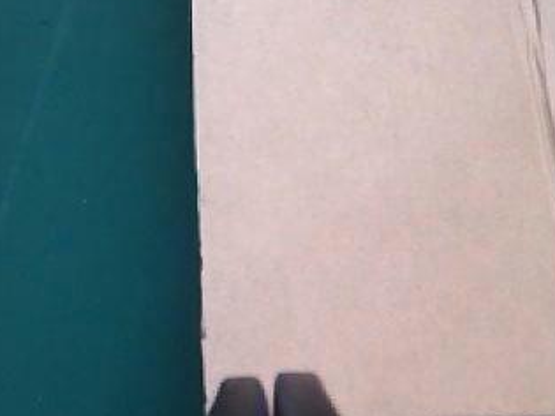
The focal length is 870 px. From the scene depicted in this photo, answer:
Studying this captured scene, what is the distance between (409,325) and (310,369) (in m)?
0.027

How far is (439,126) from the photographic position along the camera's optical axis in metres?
0.241

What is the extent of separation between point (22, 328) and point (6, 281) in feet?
0.054

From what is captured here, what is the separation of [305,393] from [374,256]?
124 millimetres

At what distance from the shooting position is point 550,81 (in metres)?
0.241

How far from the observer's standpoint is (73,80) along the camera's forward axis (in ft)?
0.918

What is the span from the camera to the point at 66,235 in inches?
10.19

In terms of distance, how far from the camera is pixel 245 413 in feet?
0.336

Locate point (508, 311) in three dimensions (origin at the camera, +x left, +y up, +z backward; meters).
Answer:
(-0.057, -0.026, -0.219)

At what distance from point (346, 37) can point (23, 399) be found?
138mm

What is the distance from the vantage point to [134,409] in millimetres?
234

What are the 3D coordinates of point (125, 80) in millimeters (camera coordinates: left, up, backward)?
(48, 41, -275)

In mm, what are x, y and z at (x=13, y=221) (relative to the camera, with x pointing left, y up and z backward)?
(81, -4, -265)

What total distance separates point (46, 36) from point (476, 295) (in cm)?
16.4

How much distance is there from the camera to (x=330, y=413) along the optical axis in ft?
0.337

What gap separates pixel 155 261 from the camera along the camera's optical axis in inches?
9.80

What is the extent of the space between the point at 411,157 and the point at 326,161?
0.023 m

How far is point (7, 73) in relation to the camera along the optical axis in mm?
287
